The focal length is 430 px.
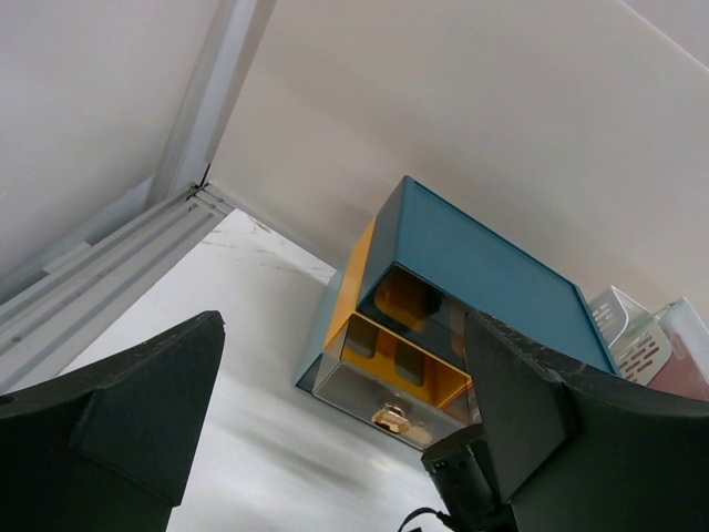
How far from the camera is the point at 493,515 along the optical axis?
0.958 ft

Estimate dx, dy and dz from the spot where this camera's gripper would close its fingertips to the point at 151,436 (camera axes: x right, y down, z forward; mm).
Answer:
(-41, 21, -52)

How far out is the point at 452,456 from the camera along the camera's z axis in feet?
0.992

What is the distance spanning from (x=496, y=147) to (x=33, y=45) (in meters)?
0.564

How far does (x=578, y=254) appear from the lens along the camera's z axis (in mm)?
714

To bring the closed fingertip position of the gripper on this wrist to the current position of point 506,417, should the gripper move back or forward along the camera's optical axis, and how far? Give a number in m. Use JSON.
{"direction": "back", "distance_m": 0.044}

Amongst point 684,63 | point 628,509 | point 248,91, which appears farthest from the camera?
point 248,91

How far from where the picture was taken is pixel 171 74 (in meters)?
0.619

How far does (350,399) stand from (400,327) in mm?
136

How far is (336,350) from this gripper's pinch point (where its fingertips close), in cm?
35.1

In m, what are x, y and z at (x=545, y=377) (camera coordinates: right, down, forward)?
(0.037, 0.021, 0.086)

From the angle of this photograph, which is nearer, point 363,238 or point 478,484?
point 478,484

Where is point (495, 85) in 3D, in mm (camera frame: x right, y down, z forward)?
(195, -264, 609)

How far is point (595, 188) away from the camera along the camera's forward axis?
0.655 metres

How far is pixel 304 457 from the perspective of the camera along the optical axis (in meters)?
0.487

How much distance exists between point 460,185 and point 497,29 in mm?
223

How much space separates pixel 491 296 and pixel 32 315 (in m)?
0.495

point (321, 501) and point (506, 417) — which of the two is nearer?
point (506, 417)

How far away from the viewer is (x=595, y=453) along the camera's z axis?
0.067m

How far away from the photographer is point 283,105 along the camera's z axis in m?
0.685

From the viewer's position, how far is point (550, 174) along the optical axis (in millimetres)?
658

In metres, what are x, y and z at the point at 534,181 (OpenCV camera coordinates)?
(0.274, -0.141, 0.668)

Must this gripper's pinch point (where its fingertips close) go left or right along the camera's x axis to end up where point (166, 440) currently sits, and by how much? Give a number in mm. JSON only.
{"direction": "left", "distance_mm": 41}

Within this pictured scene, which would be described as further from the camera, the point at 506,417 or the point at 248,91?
the point at 248,91

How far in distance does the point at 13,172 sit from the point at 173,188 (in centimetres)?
40.3

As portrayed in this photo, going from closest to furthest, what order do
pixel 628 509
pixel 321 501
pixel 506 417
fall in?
pixel 628 509
pixel 506 417
pixel 321 501

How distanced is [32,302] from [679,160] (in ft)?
2.802
